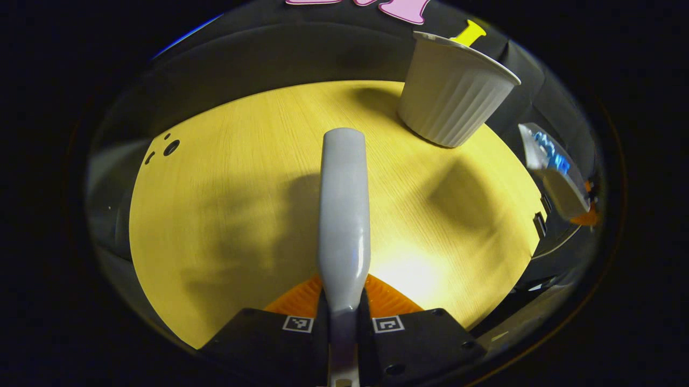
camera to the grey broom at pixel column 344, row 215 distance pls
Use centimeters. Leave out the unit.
11.0
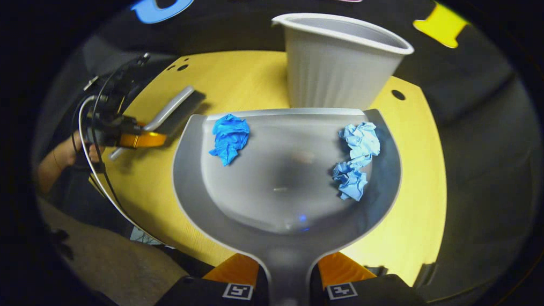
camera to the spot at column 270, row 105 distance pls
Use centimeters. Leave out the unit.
30.8
